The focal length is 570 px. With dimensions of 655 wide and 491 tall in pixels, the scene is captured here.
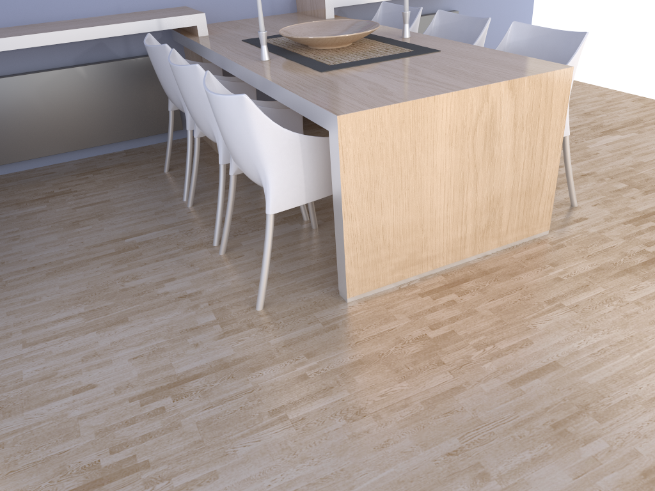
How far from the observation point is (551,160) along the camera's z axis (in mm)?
2296

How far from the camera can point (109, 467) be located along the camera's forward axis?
1537 mm

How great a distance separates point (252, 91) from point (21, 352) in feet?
5.20

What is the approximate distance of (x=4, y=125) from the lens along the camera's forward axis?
3.37 metres

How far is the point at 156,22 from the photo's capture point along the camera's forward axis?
316 cm

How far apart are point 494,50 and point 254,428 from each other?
1856 mm

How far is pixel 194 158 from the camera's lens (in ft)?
9.34

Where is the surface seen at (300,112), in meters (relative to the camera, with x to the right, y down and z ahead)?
(-0.10, -0.48, 2.04)

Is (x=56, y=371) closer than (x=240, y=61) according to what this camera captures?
Yes

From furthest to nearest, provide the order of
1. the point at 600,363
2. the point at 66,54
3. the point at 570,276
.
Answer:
the point at 66,54 > the point at 570,276 > the point at 600,363

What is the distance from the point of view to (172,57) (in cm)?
254

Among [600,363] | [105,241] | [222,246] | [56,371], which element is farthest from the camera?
[105,241]

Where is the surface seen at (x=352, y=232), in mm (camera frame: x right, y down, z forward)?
(87, -46, 1998)

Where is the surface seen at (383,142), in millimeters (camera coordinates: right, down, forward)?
(187, -345, 1897)

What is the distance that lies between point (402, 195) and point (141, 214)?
152cm

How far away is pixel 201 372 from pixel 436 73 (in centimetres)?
140

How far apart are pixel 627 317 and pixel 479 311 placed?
1.62 ft

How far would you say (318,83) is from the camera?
2152mm

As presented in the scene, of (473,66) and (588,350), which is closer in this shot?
(588,350)

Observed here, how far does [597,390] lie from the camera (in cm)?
167

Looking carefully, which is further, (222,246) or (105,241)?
(105,241)

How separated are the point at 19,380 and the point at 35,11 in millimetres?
2378

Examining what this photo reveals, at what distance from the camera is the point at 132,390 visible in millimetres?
1794
